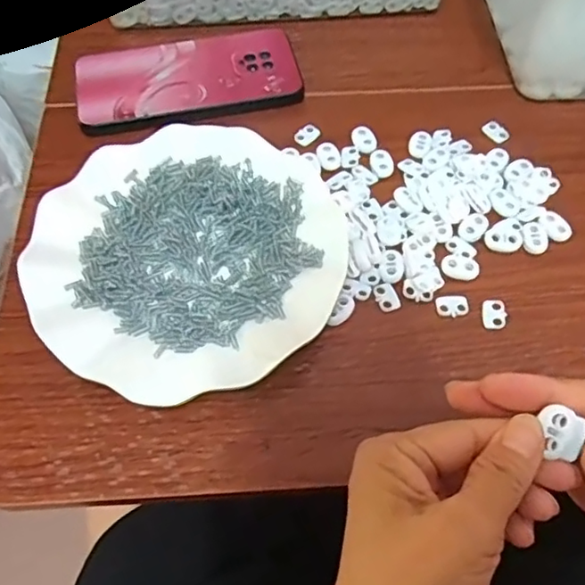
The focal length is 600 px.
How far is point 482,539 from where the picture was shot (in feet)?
0.67

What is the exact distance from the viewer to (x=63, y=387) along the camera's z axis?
1.089ft

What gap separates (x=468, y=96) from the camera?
44.3 centimetres

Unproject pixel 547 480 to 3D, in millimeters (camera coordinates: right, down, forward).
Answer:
(104, 76, 243)

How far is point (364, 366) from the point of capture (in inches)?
13.45

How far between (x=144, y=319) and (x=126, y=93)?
190 mm

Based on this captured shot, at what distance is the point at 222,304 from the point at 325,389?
7.8cm

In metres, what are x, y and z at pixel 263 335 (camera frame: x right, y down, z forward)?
(-0.016, 0.024, 0.335)

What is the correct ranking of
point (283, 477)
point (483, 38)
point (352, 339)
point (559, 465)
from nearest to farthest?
point (559, 465), point (283, 477), point (352, 339), point (483, 38)

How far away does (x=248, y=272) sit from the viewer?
362 millimetres

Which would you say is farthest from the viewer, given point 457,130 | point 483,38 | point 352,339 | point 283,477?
point 483,38

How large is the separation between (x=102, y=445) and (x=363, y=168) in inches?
9.54

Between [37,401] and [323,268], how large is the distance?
17.6 cm

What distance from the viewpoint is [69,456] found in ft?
1.04

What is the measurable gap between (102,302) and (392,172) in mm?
208

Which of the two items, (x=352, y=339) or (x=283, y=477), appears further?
(x=352, y=339)

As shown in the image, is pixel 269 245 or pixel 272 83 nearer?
pixel 269 245

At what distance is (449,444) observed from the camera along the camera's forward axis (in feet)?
0.80

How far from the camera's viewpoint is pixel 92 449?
1.046ft

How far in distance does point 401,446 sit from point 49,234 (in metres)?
0.25

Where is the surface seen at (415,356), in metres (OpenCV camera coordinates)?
(0.071, 0.037, 0.344)

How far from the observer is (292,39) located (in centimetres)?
48.0

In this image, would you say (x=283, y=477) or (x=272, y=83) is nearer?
(x=283, y=477)
